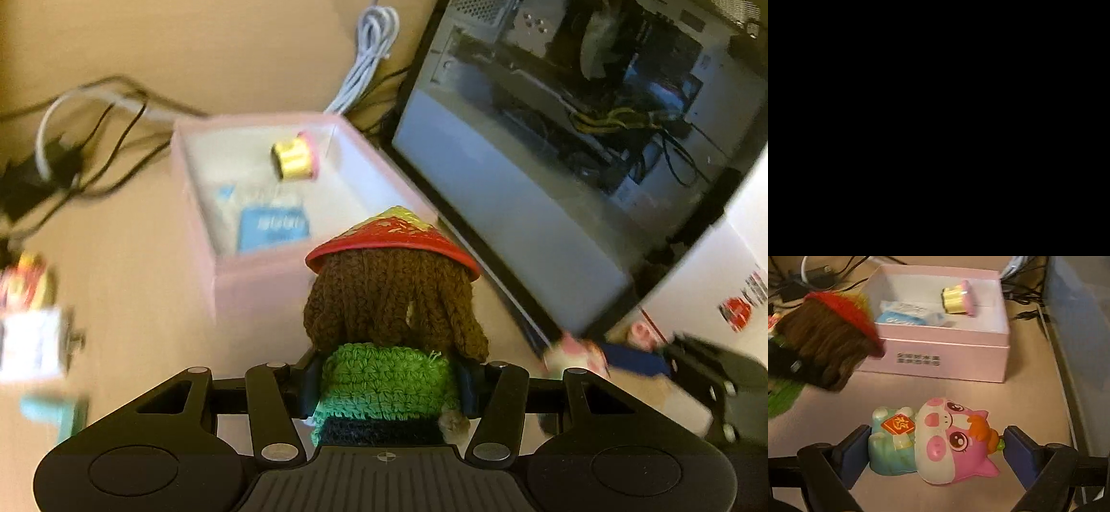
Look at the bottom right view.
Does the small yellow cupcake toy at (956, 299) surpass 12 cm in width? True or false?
False.
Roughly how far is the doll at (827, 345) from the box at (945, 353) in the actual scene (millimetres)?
Roughly 169 mm in a straight line.
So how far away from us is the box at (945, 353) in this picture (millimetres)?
It's about 337 mm away.
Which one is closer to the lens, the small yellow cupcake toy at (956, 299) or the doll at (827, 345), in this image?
It's the doll.
